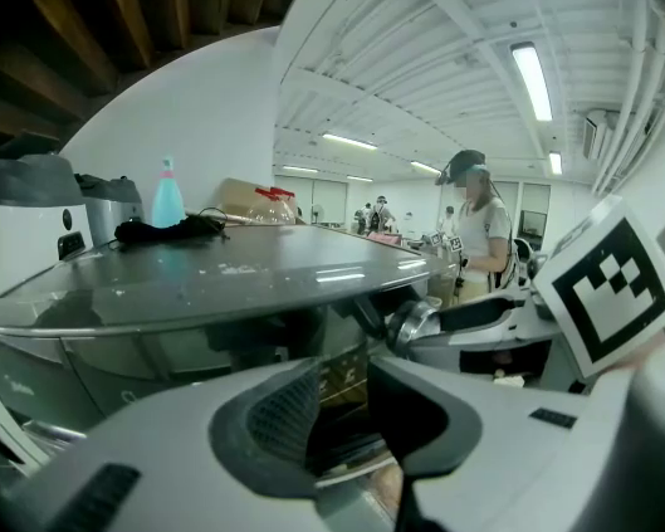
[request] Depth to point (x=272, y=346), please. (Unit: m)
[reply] The camera is 0.120 m from point (x=272, y=346).
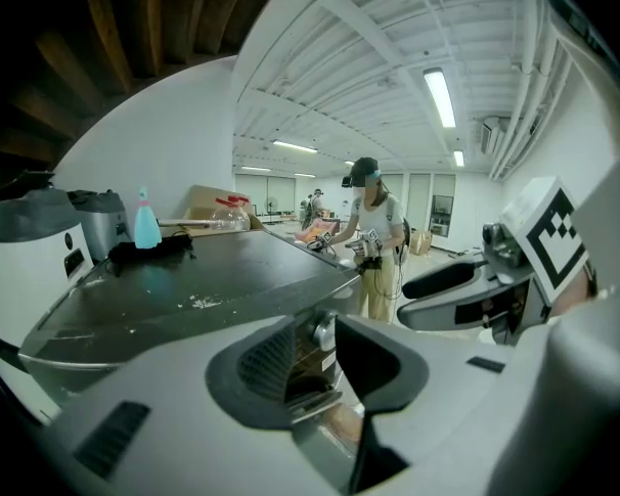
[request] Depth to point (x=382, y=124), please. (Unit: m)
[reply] The camera is 2.259 m from point (x=382, y=124).
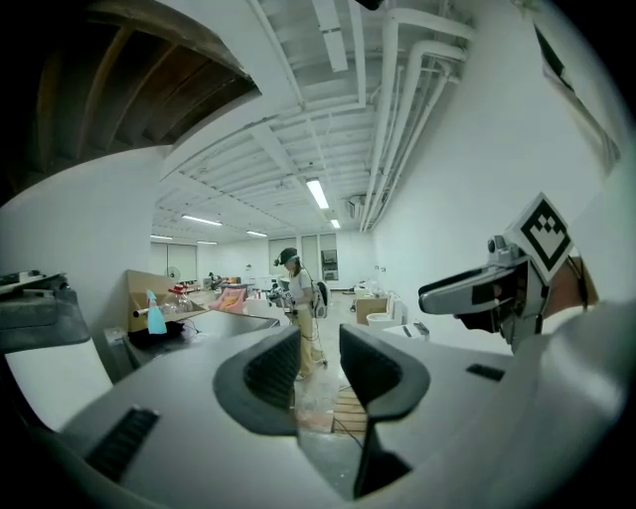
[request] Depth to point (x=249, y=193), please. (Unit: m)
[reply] The camera is 2.841 m from point (x=249, y=193).
